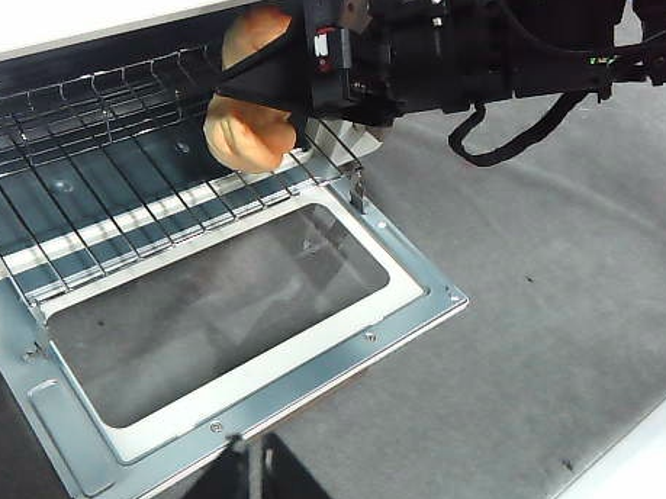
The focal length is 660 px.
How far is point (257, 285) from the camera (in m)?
0.483
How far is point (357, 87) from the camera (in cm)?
37.4
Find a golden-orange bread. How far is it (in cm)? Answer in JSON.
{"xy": [250, 137], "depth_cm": 42.5}
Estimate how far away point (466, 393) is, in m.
0.463
